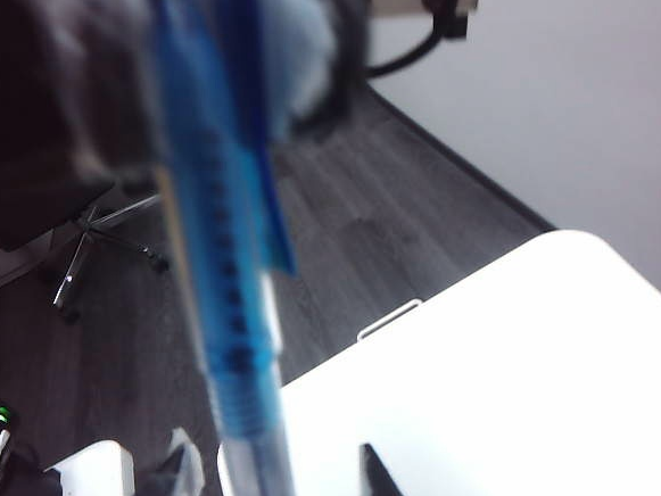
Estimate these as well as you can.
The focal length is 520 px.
### The surface at 468,81 is how far from the surface at 81,393? (in m) A rough figure will do.
The distance is about 1.5 m.

### Which is nearest the camera out of the surface at 468,81 and the surface at 151,242?
The surface at 468,81, by the look of it.

### how far behind the surface at 616,213, depth-wise, is the surface at 81,393? (in m) A rough figure will do.
0.5 m behind.

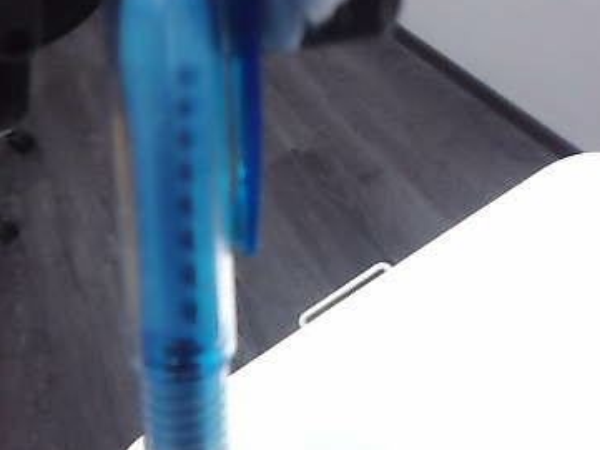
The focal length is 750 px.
### The surface at 413,138 is how far from the surface at 208,191? (in m) A rough figure will do.
The distance is about 1.6 m.

### Which is nearest the camera out of the surface at 208,191 and the surface at 522,359?
The surface at 208,191, by the look of it.

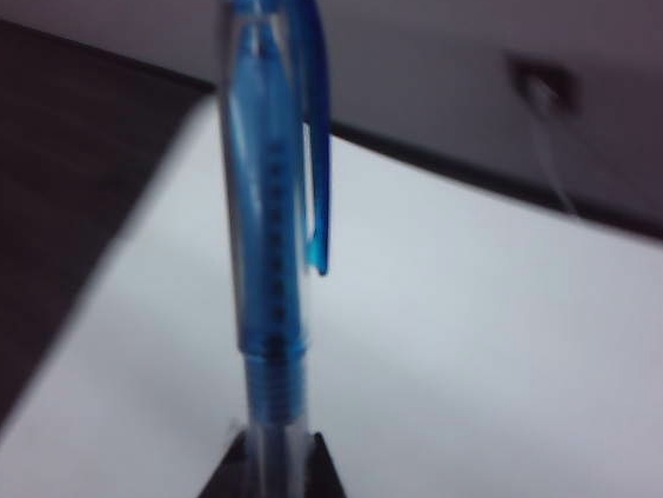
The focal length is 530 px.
### The surface at 571,374 is how far from the pen at 267,344? (in m) A rough figure will do.
The distance is about 0.3 m.

### Which is nearest the camera out of the surface at 139,194 and the pen at 267,344?
The pen at 267,344, by the look of it.

